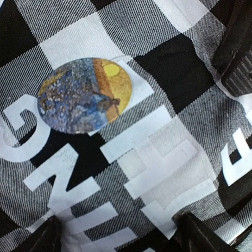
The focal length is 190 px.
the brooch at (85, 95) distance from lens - 3.5 inches
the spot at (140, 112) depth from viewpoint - 3.6 inches
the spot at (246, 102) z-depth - 3.6 inches
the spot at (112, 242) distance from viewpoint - 3.4 inches
